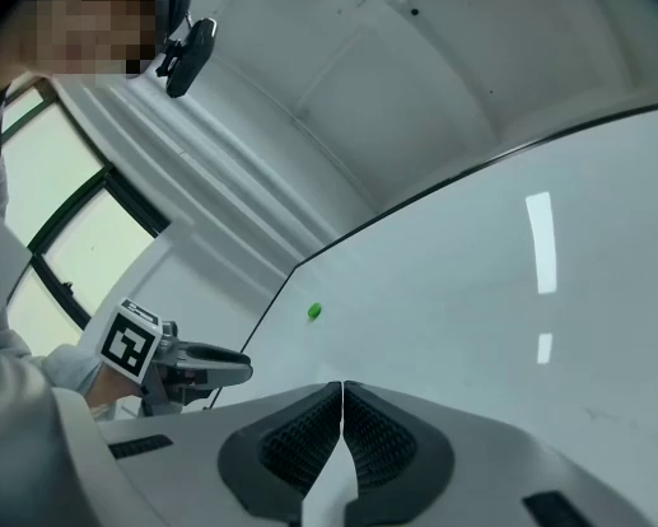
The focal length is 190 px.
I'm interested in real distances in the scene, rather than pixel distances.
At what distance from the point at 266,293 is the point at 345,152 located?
1547 mm

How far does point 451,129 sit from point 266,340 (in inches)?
76.57

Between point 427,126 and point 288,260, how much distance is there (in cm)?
159.0

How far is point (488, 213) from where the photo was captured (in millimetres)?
179

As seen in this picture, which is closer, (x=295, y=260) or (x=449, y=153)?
(x=295, y=260)

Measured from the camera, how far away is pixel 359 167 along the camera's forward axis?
188.7cm

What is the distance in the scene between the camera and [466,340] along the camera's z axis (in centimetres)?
11.2

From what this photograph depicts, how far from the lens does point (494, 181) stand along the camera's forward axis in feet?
0.68

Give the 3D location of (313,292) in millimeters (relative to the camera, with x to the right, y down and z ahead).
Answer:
(-33, 61, 410)

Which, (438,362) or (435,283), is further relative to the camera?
(435,283)

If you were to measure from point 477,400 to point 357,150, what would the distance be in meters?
2.09

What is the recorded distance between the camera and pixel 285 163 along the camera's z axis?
1580 millimetres

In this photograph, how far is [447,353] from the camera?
117 millimetres

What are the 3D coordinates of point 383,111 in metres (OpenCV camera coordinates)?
(0.442, -1.330, 1.429)

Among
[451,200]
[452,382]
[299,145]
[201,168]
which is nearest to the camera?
[452,382]

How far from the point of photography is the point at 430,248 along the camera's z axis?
0.22 metres

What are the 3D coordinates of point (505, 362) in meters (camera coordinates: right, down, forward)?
(0.108, 0.058, 0.081)

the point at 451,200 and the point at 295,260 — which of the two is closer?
the point at 451,200

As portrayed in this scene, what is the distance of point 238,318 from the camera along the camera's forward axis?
111.9cm

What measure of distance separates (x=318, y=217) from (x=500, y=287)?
2.929 feet

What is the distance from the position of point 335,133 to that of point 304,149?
34.4cm

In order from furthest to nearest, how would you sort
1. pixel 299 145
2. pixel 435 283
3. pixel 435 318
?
pixel 299 145 → pixel 435 283 → pixel 435 318

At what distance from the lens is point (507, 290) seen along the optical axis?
0.11m
